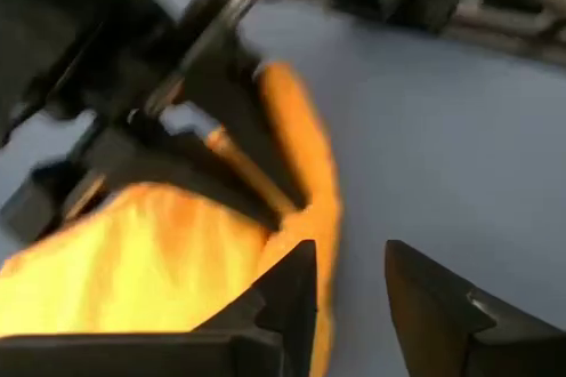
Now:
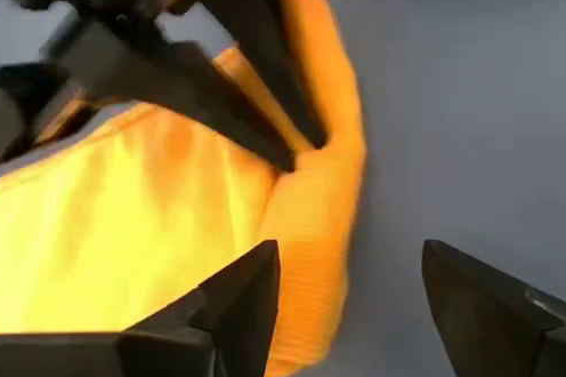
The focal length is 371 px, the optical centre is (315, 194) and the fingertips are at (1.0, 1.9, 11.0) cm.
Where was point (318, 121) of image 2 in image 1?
[298, 186]
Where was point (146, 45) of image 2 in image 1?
[152, 140]
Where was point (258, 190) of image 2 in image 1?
[251, 249]
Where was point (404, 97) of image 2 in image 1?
[374, 163]
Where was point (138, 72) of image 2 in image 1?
[146, 163]
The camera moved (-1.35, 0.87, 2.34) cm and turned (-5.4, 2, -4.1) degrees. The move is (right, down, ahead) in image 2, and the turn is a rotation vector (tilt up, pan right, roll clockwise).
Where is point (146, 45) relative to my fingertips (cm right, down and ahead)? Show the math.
Same point in image 1: (152, 140)
Lens distortion: small
Corrected for the turn = (152, 140) rotated by (5.4, -2, 4.1) degrees = (139, 90)
Parallax in y = 90 − 45 = 45 px
Pixels from centre = 90 − 194 = -104 px
Depth = (focal length × move down − pixels from centre × move ahead) / parallax = (371 × 0.87 − (-104) × 2.34) / 45 = (322.77 − (-243.36)) / 45 = 566.13 / 45 = 12.6 cm
Right of the camera = (x − centre x) × depth / focal length = (146 − 315) × 12.6 / 371 = -5.7 cm
Down from the camera = (y − centre y) × depth / focal length = (45 − 194) × 12.6 / 371 = -5.1 cm
From the fingertips = (right, down, depth) − fingertips = (-5.7, -5.1, 12.6) − (1.0, 1.9, 11.0) = (-6.7, -7.0, 1.6) cm
Between the fingers? no
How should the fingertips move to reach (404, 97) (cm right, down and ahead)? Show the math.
Same point in image 1: (374, 163)
Lens distortion: small
Corrected for the turn = (374, 163) rotated by (5.4, -2, 4.1) degrees = (365, 132)
Parallax in x = 365 − 404 = -39 px
Pixels from centre = 365 − 315 = 50 px
Depth = (focal length × move right − pixels from centre × move ahead) / parallax = (371 × (-1.35) − 50 × 2.34) / (-39) = (-500.85 − 117) / (-39) = -617.85 / (-39) = 15.8 cm
Right of the camera = (x − centre x) × depth / focal length = (404 − 315) × 15.8 / 371 = 3.8 cm
Down from the camera = (y − centre y) × depth / focal length = (97 − 194) × 15.8 / 371 = -4.1 cm
From the fingertips = (right, down, depth) − fingertips = (3.8, -4.1, 15.8) − (1.0, 1.9, 11.0) = (2.8, -6.0, 4.8) cm
Between the fingers? no
